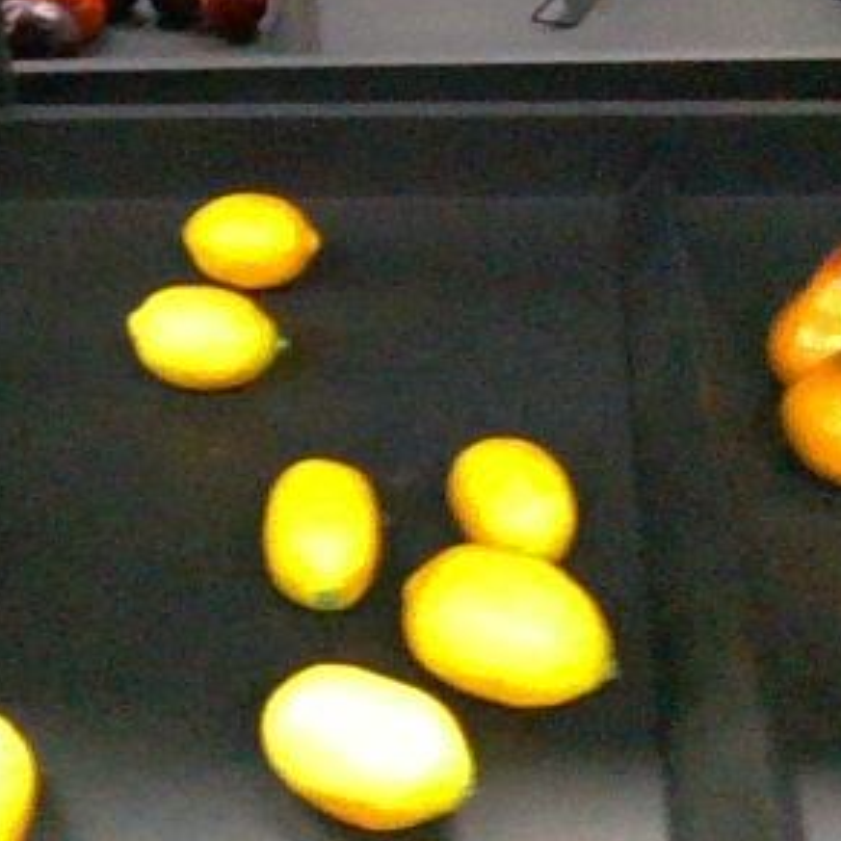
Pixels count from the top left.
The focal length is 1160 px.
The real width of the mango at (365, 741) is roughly 6 centimetres.
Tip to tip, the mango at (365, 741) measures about 9 centimetres.
